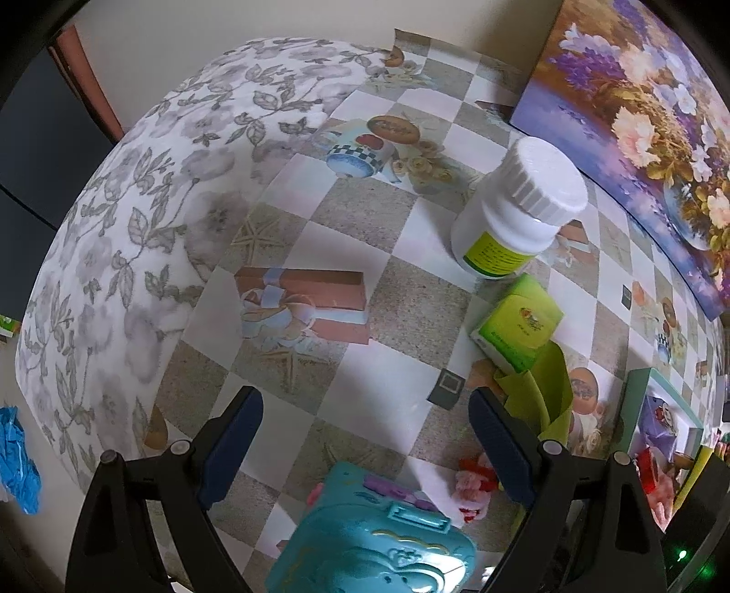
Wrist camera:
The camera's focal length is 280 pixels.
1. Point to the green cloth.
547,392
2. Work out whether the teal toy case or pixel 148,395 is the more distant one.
pixel 148,395
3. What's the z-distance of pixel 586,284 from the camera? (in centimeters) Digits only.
20.5
